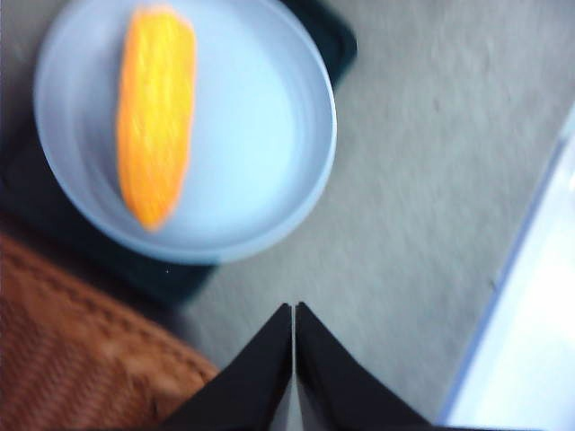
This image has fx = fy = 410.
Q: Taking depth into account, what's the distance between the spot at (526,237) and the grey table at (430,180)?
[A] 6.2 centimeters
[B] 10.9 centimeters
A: B
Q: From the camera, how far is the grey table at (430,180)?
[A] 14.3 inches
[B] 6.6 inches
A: A
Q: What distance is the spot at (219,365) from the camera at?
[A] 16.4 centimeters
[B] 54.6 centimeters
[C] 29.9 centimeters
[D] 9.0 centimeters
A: C
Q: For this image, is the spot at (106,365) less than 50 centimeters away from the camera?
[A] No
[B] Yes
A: B
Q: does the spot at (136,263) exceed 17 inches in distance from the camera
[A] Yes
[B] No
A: B
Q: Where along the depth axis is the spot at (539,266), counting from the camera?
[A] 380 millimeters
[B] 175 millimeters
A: A
